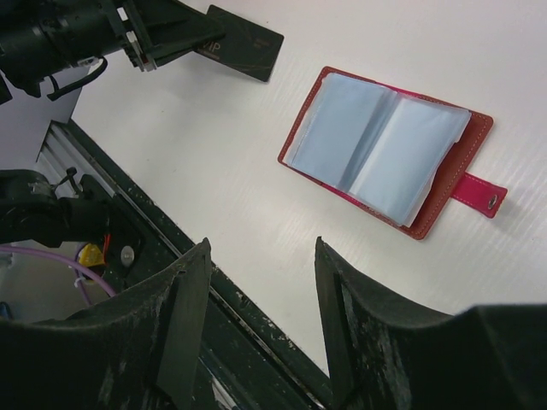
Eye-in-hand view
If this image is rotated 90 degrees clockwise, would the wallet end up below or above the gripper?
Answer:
below
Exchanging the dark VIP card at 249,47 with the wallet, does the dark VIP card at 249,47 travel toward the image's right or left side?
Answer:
right
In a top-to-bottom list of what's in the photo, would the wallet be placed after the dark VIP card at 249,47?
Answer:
yes
